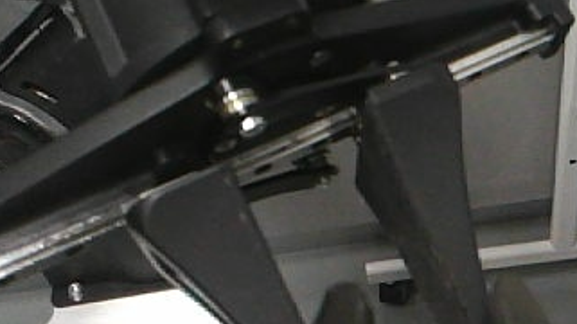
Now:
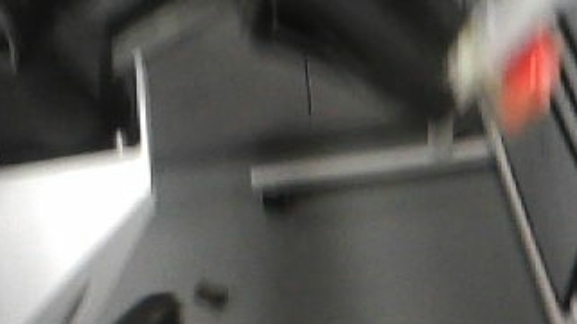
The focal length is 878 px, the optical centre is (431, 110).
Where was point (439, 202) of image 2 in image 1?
[562, 292]
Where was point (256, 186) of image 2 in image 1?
[371, 275]
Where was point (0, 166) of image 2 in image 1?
[84, 298]
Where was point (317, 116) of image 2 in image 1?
hidden
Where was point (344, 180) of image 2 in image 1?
hidden
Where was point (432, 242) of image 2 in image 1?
out of view
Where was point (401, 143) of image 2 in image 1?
[520, 228]
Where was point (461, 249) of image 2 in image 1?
out of view
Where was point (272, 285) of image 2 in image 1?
out of view
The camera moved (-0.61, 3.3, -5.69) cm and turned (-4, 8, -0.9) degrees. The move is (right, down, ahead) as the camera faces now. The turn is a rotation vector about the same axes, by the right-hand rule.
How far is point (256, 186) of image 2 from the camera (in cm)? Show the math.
In image 1: (371, 275)
Lens distortion: small
With the camera's turn undone = (371, 275) rotated by (4, -8, 0.9) degrees = (245, 213)
Disparity in y = 213 - 186 = 27 px
Pixels from centre = 213 - 110 = 103 px
Depth = (focal length * move down - pixels from centre * move ahead) / disparity = (878 * 3.3 - 103 * (-5.69)) / 27 = (2897.4 - (-586.07)) / 27 = 3483.47 / 27 = 129.0 cm
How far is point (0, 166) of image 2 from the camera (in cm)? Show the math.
In image 1: (84, 298)
Lens distortion: small
With the camera's turn undone = (84, 298) rotated by (4, -8, 0.9) degrees = (-64, 239)
Disparity in y = 239 - 166 = 73 px
Pixels from centre = 239 - 110 = 129 px
Depth = (focal length * move down - pixels from centre * move ahead) / disparity = (878 * 3.3 - 129 * (-5.69)) / 73 = (2897.4 - (-734.01)) / 73 = 3631.41 / 73 = 49.7 cm
